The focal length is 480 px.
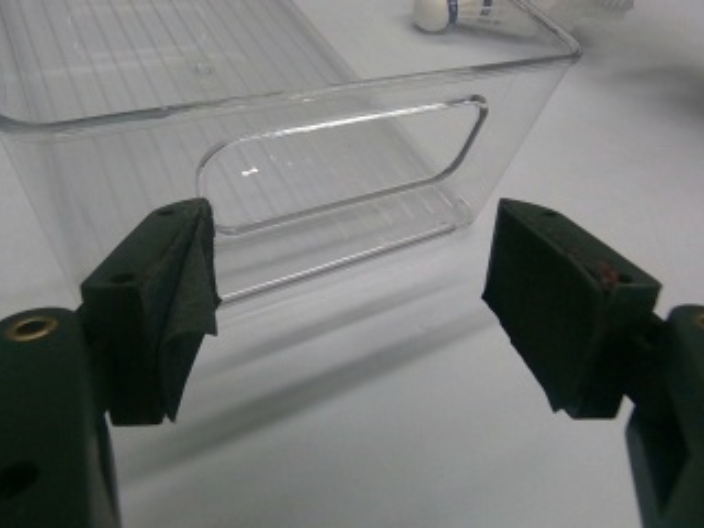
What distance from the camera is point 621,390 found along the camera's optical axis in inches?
3.24

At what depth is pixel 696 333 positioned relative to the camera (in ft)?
0.237

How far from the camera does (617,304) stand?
0.076 metres

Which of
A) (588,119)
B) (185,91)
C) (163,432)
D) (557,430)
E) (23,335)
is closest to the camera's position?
(23,335)

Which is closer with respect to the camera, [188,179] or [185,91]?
[188,179]

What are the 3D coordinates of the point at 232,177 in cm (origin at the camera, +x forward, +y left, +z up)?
(18.6, 4.8, 3.4)

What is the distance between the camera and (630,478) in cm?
14.8

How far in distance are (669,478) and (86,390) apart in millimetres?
80

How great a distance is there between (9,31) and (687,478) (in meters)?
0.288

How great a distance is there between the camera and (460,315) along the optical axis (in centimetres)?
17.1

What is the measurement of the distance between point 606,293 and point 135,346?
7.4 centimetres

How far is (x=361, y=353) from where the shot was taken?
0.153 meters

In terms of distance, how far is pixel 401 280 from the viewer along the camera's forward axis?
17.5 cm

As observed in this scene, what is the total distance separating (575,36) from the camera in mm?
352

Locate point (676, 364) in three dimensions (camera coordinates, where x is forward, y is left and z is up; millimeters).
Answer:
(70, -46, -14)

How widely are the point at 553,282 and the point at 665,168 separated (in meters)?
0.228

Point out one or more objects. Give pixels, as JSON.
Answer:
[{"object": "shuttlecock", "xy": [458, 9]}]

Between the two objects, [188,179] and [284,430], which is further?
[284,430]
